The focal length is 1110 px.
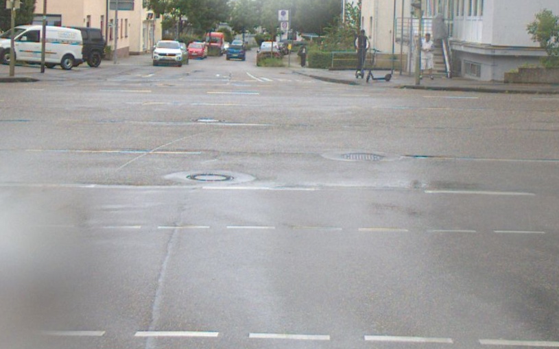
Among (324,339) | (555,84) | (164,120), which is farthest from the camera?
(555,84)

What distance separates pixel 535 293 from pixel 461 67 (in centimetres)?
3902

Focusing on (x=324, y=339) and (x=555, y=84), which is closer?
(x=324, y=339)

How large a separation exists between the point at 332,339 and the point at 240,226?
5.12 metres

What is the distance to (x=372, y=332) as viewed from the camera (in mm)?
7107

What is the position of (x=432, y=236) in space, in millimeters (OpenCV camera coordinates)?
(1521, 588, 11130)

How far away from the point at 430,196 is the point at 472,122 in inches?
401

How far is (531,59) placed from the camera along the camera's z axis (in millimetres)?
40183

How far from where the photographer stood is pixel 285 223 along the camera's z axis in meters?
12.1

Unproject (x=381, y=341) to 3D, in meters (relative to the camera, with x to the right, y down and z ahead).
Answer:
(0.60, 0.94, 6.69)

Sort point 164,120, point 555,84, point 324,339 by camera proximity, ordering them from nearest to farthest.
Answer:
1. point 324,339
2. point 164,120
3. point 555,84

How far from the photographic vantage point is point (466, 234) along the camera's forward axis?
37.1ft

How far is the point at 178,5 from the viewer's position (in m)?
78.0

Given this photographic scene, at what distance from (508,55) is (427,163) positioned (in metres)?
23.8

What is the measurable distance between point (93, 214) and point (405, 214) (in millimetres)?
3646

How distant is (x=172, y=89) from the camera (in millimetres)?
31320

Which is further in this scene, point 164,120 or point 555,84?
point 555,84

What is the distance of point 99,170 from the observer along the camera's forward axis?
16.5 m

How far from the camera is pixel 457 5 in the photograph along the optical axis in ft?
159

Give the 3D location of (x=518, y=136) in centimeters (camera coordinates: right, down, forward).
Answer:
(460, -69, 2149)

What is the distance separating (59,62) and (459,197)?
37.8 meters

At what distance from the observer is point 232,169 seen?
1664 cm
